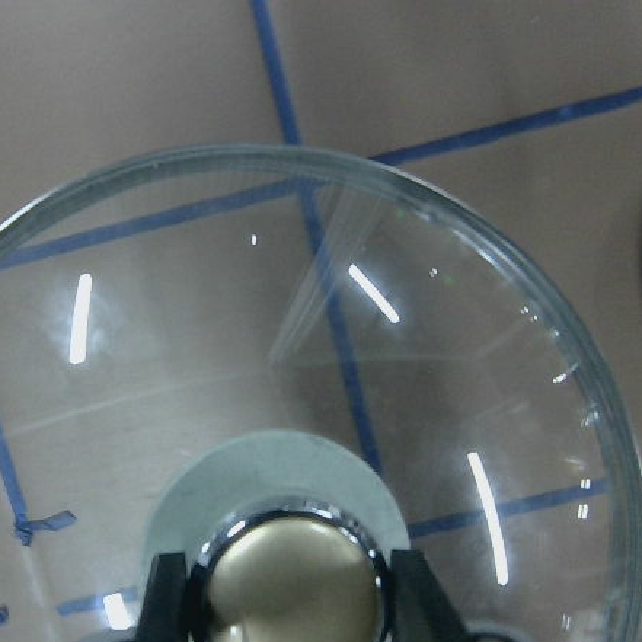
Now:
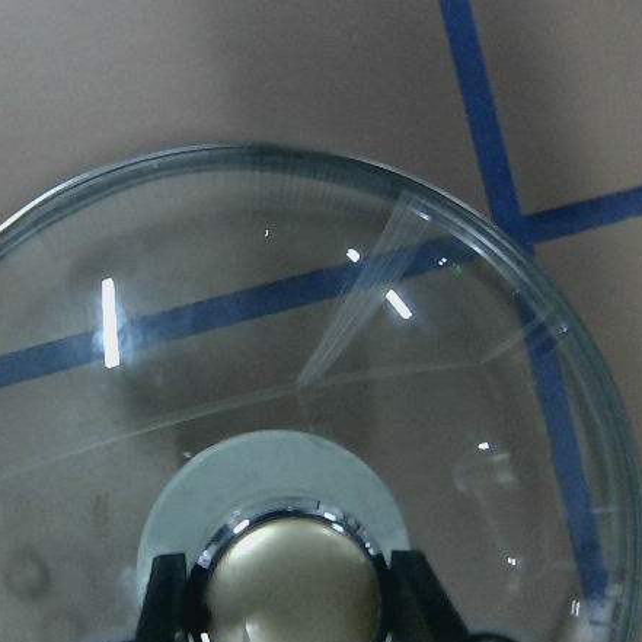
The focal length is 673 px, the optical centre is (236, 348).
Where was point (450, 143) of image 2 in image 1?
[271, 133]
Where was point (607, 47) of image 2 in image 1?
[357, 80]
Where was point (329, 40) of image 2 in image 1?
[208, 79]
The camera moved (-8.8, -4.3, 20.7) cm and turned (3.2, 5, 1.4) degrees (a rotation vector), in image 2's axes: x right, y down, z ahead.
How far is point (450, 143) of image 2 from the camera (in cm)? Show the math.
Same point in image 1: (271, 133)
Lens distortion: small
Without the rotation = (271, 133) rotated by (-3.2, -5, -1.4) degrees = (207, 174)
Disparity in x = 207 - 450 = -243 px
Pixels from centre = 207 - 236 = -29 px
Depth = (focal length × move right - pixels from centre × move ahead) / disparity = (673 × (-8.8) - (-29) × 20.7) / (-243) = (-5922.4 - (-600.3)) / (-243) = -5322.1 / (-243) = 21.9 cm
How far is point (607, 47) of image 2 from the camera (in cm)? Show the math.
Same point in image 1: (357, 80)
Lens distortion: small
Without the rotation = (357, 80) rotated by (-3.2, -5, -1.4) degrees = (289, 123)
Disparity in x = 289 - 607 = -318 px
Pixels from centre = 289 - 236 = 53 px
Depth = (focal length × move right - pixels from centre × move ahead) / disparity = (673 × (-8.8) - 53 × 20.7) / (-318) = (-5922.4 - 1097.1) / (-318) = -7019.5 / (-318) = 22.1 cm
